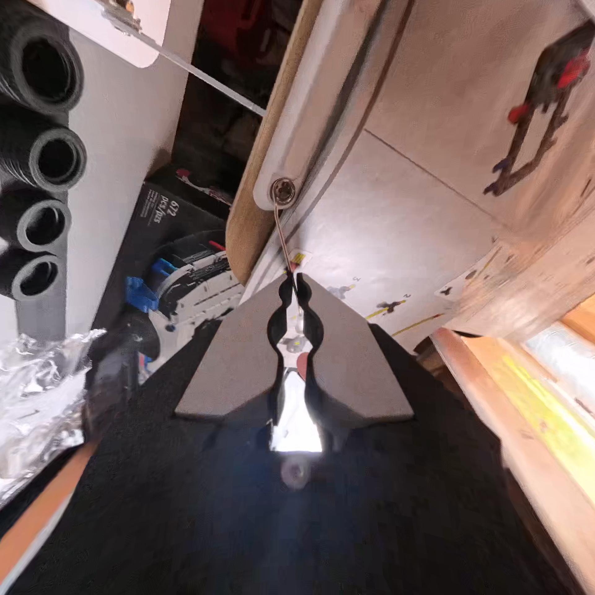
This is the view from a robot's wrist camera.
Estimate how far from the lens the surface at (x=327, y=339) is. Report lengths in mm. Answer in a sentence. The z-distance from the camera to the surface at (x=327, y=339) is 87 millimetres.
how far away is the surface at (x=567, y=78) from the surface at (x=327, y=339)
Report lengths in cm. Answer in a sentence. The distance of the surface at (x=327, y=339) from the surface at (x=567, y=78) is about 16.4 centimetres.
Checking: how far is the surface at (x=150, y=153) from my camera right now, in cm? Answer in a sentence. The camera is separated from the surface at (x=150, y=153) by 27.8 centimetres.
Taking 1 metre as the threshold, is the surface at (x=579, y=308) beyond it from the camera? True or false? true
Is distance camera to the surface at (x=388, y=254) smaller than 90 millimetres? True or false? false
